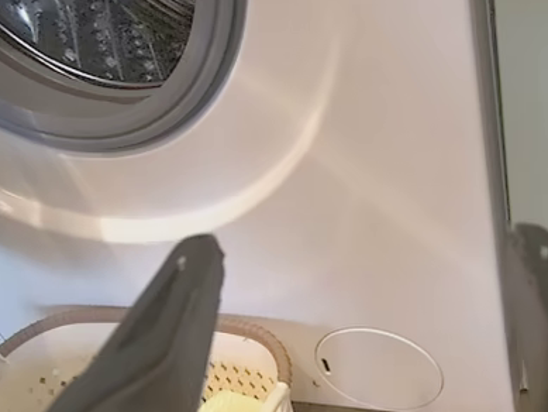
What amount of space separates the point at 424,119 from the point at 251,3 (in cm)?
12.4

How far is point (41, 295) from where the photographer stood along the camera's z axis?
0.674m

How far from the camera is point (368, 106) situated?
408 millimetres

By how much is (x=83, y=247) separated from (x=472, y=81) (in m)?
0.367

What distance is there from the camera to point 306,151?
1.472ft

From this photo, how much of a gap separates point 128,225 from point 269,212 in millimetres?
138

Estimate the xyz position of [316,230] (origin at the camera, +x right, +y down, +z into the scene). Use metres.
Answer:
(0.030, 0.018, 0.491)

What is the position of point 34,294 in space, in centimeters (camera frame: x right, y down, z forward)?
(-22.0, 8.1, 67.8)

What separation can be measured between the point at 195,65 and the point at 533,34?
0.712 feet

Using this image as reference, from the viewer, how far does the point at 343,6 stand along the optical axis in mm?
374

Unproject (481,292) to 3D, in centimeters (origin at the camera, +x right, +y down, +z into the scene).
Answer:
(14.5, 6.2, 47.9)

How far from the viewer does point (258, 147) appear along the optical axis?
1.579ft

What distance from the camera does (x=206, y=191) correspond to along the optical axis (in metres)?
0.527

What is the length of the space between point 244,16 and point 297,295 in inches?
8.92

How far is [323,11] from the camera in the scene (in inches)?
15.54

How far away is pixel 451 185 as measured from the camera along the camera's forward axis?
1.398ft

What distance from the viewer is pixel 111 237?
0.584 metres

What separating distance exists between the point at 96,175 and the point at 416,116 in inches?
10.79
